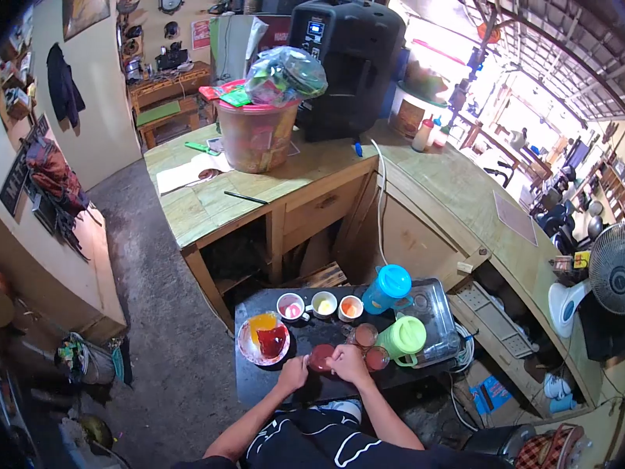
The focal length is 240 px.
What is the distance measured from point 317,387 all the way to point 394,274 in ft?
1.43

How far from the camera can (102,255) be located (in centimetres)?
123.1

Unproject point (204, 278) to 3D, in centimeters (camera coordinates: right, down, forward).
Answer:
(-32.8, 13.2, 67.2)

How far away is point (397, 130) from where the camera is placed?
0.97 meters

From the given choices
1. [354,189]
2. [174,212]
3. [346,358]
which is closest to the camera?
[346,358]

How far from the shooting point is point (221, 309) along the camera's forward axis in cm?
92.2

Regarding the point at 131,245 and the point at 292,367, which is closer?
the point at 292,367

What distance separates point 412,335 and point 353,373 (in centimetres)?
21.2

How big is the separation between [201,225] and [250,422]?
0.49m

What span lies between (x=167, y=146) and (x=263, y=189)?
477 millimetres

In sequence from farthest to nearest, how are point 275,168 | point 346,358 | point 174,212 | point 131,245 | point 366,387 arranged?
point 131,245 > point 275,168 > point 174,212 > point 346,358 > point 366,387

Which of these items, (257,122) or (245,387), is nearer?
(257,122)

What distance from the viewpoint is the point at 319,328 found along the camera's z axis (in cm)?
75.4

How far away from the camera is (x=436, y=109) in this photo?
82.3cm

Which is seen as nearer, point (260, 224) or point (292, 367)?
point (292, 367)

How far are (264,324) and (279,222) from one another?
325 mm

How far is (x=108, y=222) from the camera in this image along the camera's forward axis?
1.55 meters

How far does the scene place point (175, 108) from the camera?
201.4 centimetres

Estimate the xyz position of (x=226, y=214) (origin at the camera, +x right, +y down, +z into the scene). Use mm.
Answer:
(-228, -54, 613)

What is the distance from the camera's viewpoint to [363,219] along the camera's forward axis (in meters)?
1.08

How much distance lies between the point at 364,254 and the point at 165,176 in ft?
3.02

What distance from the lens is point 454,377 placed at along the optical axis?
1119 mm

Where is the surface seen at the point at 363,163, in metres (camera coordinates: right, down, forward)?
(0.190, -0.265, 0.862)
